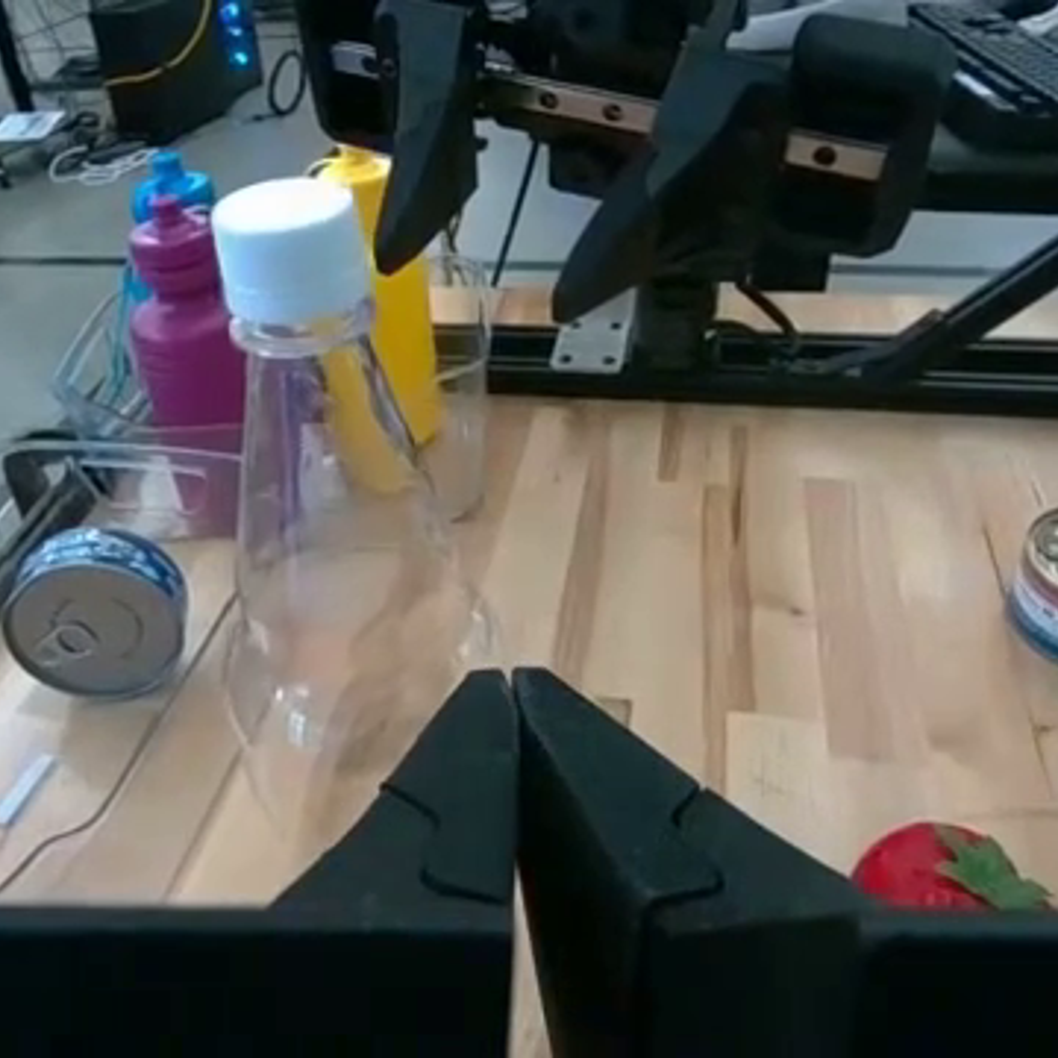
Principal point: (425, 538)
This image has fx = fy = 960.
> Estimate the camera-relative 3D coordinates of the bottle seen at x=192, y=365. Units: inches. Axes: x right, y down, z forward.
(-5.0, -3.7, 20.4)
